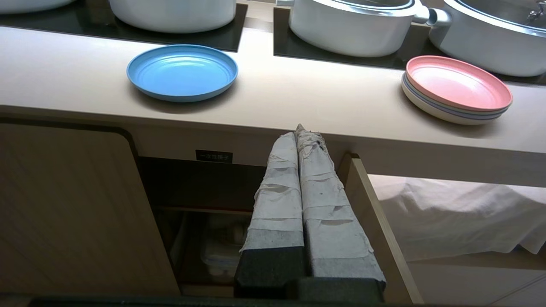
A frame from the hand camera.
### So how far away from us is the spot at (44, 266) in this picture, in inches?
Somewhere near 33.2 in.

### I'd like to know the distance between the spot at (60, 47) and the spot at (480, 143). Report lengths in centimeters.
I get 83.9 cm.

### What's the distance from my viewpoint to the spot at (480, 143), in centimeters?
49.8 cm.

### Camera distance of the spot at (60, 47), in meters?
Close to 0.562 m.

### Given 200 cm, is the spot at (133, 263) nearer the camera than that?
yes

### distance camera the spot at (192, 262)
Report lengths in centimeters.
105.6 cm, roughly.

